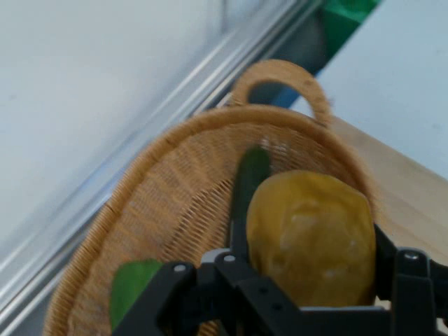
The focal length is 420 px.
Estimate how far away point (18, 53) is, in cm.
47.9
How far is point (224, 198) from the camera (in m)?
0.51
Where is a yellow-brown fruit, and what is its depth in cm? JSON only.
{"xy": [312, 238], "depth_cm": 14.6}
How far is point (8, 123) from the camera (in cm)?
51.2
